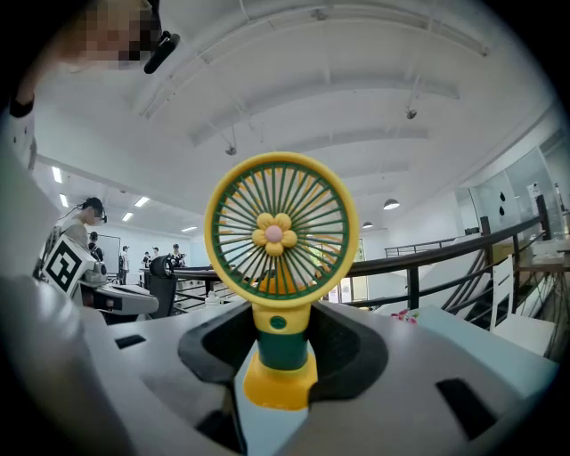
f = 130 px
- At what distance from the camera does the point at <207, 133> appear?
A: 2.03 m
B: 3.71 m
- A
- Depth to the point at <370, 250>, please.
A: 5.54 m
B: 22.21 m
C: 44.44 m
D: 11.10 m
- A
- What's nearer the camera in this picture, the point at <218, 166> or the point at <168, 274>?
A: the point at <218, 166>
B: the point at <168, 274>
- B
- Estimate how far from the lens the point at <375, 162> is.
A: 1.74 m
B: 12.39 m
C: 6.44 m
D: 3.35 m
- D
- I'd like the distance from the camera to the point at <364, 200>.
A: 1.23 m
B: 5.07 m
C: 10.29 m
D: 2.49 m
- B
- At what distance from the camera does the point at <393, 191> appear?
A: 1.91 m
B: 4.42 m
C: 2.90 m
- B
